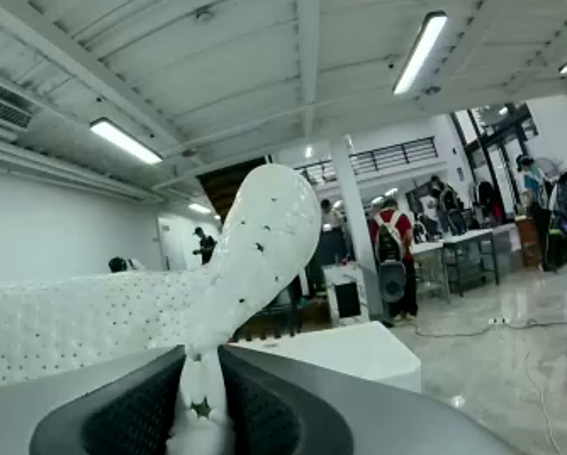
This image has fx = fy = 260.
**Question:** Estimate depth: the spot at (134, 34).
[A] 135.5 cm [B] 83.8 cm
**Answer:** A

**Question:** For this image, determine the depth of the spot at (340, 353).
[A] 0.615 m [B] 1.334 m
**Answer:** B

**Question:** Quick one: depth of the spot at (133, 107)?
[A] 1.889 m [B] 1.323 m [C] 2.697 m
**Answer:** A

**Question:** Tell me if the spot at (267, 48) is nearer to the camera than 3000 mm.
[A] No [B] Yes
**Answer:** B

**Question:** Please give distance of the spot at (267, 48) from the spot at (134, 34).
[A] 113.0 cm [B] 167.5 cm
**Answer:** A

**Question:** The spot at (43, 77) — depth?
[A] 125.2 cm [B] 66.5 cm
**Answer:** A

